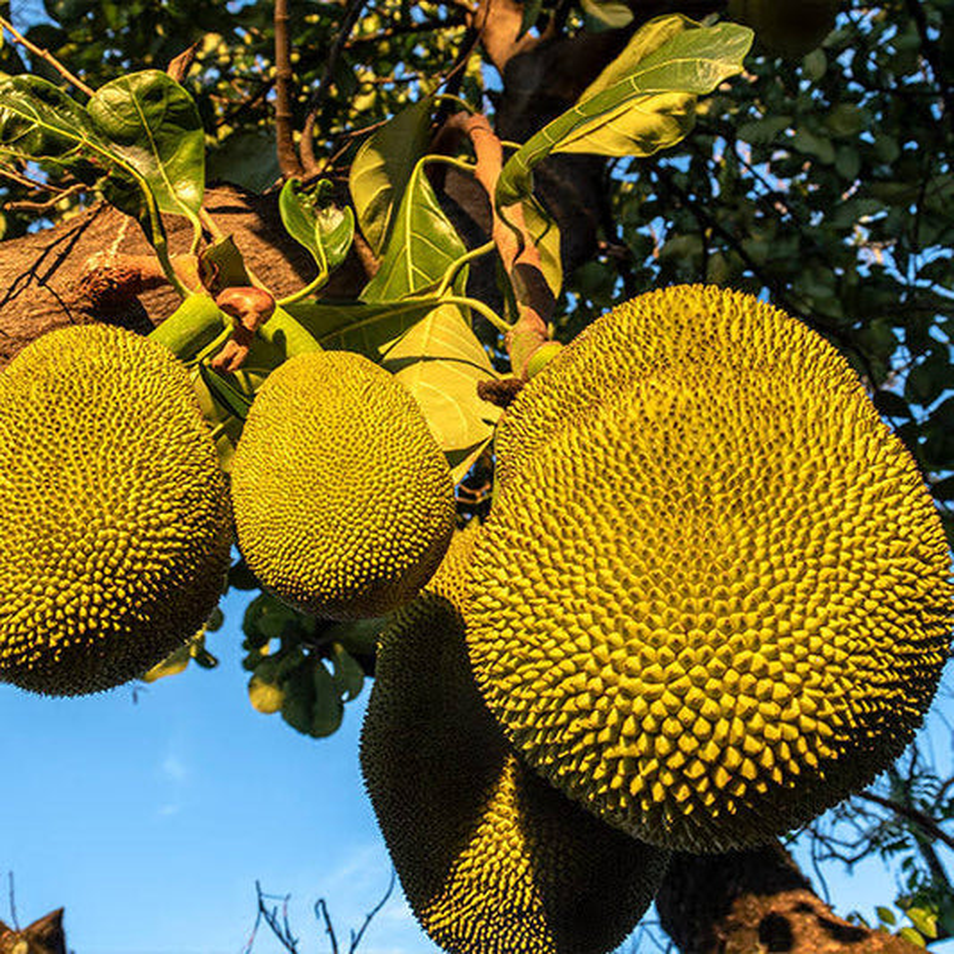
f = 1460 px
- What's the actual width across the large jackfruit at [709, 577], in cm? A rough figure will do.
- About 30 centimeters.
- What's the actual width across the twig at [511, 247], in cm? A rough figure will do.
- About 3 centimeters.
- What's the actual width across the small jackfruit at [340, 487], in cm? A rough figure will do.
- About 16 centimeters.
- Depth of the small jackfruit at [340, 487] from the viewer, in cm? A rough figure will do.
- About 86 centimeters.
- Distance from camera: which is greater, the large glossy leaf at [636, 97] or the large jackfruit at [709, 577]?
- The large glossy leaf.
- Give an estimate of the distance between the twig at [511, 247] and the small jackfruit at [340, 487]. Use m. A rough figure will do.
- About 0.30 meters.
